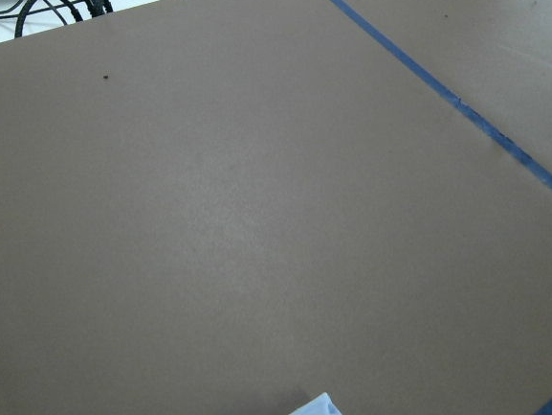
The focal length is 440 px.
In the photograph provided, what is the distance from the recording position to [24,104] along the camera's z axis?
306 mm

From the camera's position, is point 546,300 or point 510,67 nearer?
point 546,300

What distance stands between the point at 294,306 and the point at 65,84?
9.13 inches

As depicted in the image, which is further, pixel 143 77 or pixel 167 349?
pixel 143 77

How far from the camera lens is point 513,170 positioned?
290 millimetres

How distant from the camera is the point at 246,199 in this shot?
0.266 metres

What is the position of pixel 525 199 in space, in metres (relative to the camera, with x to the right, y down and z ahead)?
(0.156, -0.005, 0.275)

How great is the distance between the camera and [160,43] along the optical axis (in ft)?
1.160

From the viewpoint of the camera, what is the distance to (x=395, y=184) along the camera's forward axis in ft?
0.911

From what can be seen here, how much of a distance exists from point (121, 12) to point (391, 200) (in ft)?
0.920

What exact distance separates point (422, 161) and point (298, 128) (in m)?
0.085

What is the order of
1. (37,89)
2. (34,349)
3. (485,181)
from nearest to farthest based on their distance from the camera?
(34,349) → (485,181) → (37,89)

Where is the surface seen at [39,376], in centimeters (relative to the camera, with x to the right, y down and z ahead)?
(-10.7, 7.6, 20.1)

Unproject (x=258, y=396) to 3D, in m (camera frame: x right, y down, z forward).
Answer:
(-0.008, 0.085, 0.200)

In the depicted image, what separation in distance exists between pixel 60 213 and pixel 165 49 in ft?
0.537

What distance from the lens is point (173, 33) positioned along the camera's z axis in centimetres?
36.3

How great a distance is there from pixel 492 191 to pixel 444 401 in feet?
0.452

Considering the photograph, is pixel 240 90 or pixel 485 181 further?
pixel 240 90

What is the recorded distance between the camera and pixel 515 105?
1.077 feet

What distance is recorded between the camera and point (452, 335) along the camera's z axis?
22.1cm

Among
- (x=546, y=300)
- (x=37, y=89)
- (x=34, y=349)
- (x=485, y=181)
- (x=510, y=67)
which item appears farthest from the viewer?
(x=510, y=67)

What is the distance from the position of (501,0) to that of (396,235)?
1.007 ft

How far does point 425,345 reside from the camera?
0.713 ft
